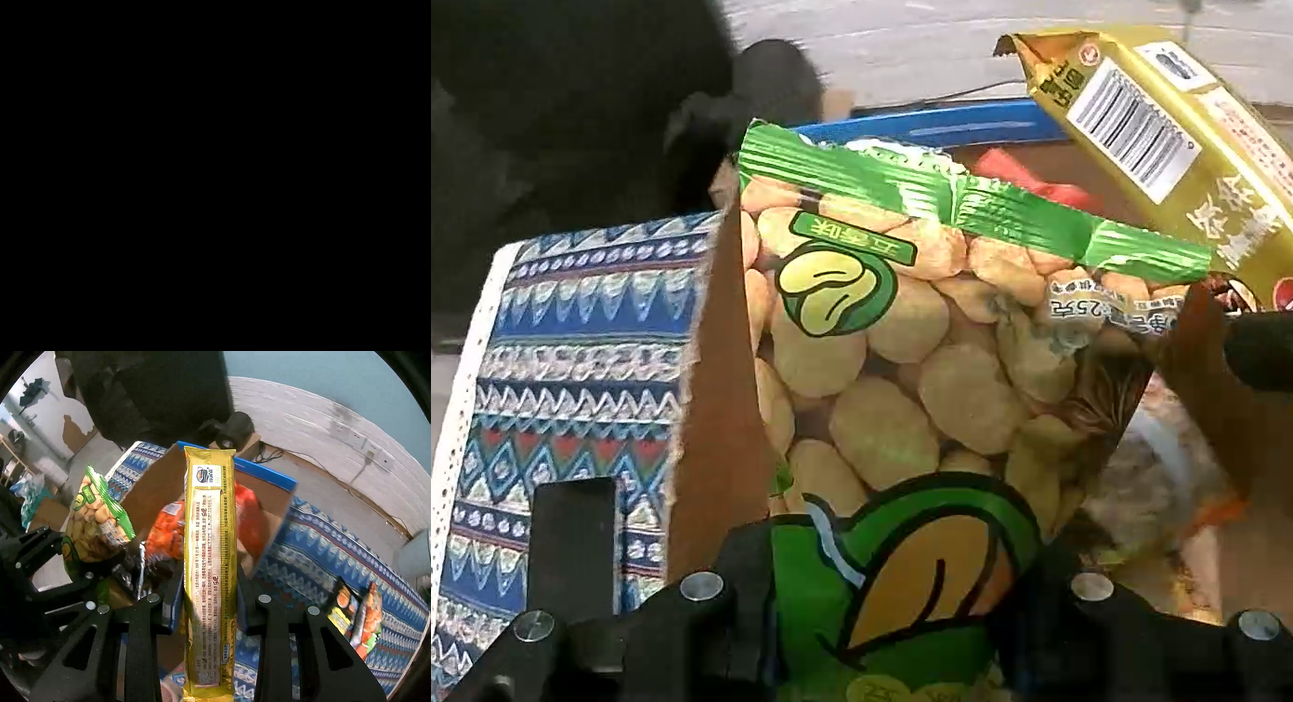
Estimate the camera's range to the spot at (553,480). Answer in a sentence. I'd say 34.3 cm.
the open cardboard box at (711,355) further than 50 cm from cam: no
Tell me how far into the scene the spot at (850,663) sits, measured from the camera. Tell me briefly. Approximately 7.5 cm.
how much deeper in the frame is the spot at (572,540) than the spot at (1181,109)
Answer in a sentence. It's 21.0 cm deeper.
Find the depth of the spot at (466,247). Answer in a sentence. It's roughly 47.6 cm from the lens.
